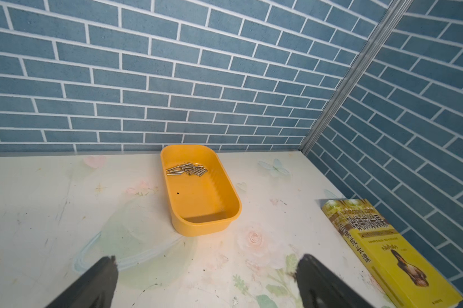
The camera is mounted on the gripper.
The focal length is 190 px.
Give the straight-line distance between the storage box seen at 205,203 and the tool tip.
About 410 millimetres
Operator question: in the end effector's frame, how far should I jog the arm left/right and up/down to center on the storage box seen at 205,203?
Left 2 millimetres, down 253 millimetres
